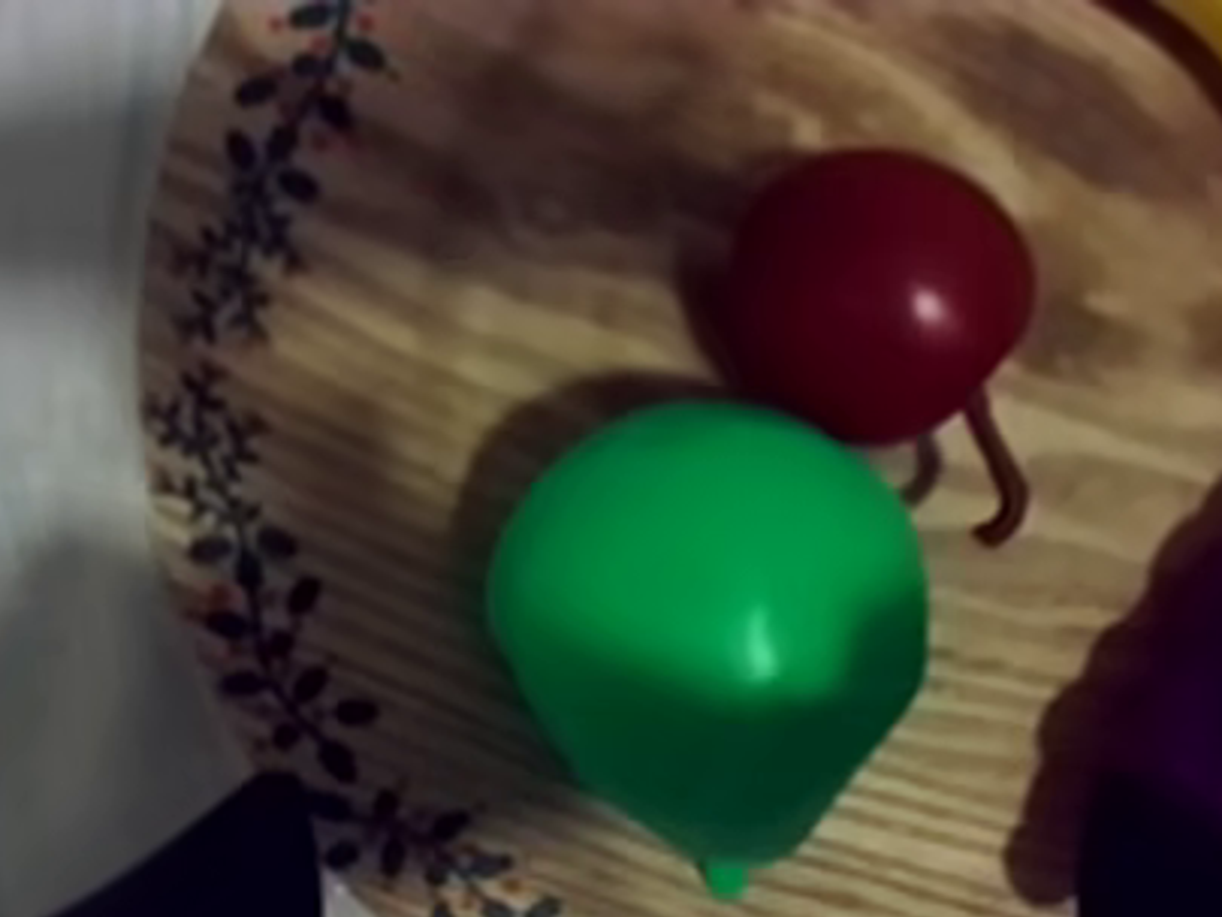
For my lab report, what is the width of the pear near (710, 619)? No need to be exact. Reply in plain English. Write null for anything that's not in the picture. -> roughly 6 cm
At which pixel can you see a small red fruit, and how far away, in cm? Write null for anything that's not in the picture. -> (879, 297), 17 cm
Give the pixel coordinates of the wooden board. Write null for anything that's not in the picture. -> (233, 453)
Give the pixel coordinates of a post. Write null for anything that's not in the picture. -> null
